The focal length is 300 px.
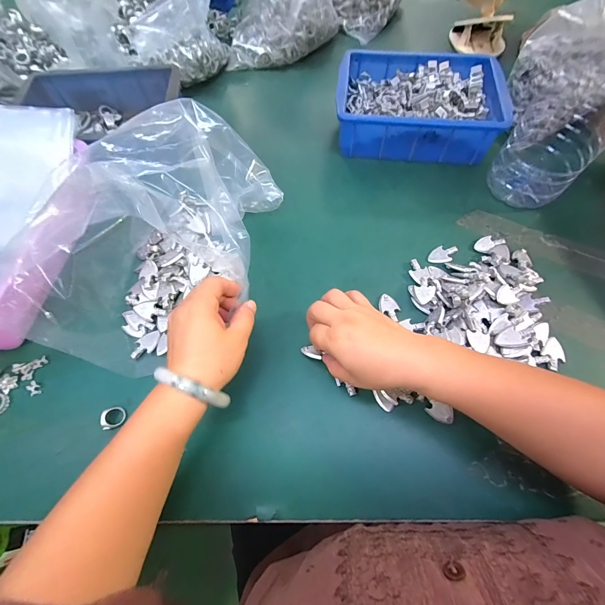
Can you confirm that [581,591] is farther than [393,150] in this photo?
No

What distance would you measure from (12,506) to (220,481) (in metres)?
0.203

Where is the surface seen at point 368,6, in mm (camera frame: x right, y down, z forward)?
(137, -617, 630)

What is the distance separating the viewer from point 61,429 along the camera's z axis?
0.320 meters

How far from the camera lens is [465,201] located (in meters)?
0.445

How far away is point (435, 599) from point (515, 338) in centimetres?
25.8

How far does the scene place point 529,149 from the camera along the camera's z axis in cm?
46.6

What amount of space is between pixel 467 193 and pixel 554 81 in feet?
0.633

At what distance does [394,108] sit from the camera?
1.506ft

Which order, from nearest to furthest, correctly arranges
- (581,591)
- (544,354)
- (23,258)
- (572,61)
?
1. (581,591)
2. (23,258)
3. (544,354)
4. (572,61)

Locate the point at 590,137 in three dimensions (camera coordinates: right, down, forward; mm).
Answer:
(371, -213, 389)

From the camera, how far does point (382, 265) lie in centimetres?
40.7

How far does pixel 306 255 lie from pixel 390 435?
0.246 m

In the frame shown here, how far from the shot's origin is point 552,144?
0.439 meters

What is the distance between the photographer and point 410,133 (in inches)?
17.52

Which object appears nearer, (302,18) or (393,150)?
(393,150)

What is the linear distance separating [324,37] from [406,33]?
22.6 centimetres

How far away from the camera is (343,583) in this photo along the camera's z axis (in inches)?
7.44

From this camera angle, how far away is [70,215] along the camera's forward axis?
0.304 m

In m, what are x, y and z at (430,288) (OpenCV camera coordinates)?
(0.157, -0.017, 0.370)

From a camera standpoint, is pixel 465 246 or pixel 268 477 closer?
pixel 268 477

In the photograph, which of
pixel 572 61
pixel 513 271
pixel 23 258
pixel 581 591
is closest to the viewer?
pixel 581 591

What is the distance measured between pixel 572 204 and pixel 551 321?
0.676ft
